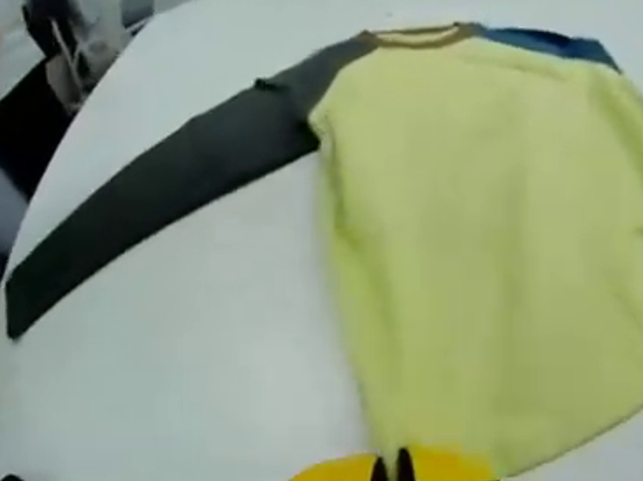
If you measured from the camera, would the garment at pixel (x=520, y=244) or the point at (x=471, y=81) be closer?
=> The garment at pixel (x=520, y=244)
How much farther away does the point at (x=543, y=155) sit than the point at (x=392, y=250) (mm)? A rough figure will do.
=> 41mm
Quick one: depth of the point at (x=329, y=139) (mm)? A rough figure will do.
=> 260mm
